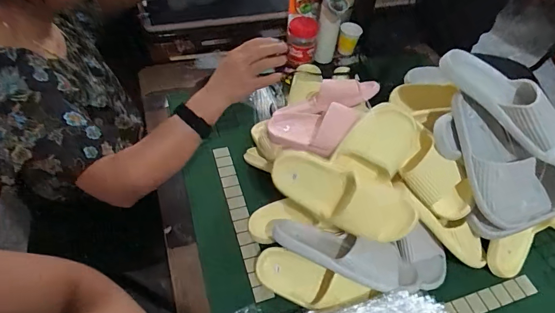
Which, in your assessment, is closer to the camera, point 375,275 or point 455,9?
point 375,275

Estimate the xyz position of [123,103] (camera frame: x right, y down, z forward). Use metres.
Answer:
(-0.395, -0.136, 0.961)

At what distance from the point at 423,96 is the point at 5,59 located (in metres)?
0.795

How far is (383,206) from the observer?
0.637 meters

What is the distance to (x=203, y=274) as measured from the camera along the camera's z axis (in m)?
0.735

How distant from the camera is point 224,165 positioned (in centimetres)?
89.8

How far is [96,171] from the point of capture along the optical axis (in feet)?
1.952

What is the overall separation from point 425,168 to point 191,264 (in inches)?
19.25

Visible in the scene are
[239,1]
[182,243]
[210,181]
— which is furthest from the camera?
[239,1]

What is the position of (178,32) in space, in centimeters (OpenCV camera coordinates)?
(-28.4, -35.6, 108.0)

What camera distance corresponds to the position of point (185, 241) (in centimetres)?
76.0

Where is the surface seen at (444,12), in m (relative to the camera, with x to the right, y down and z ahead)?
(0.552, -0.475, 1.234)

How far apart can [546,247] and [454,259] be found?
0.738 ft

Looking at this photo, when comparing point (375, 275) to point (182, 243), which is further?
point (182, 243)

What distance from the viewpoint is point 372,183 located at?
2.123ft

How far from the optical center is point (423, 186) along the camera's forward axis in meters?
0.705

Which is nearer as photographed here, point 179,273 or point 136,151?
point 136,151

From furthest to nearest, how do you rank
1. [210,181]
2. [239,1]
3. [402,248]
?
[239,1] > [210,181] > [402,248]

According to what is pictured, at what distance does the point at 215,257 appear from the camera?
0.752 metres

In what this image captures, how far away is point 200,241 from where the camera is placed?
763 mm

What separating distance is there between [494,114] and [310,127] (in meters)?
0.340

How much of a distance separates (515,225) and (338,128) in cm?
36.3

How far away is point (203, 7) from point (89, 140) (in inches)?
25.95
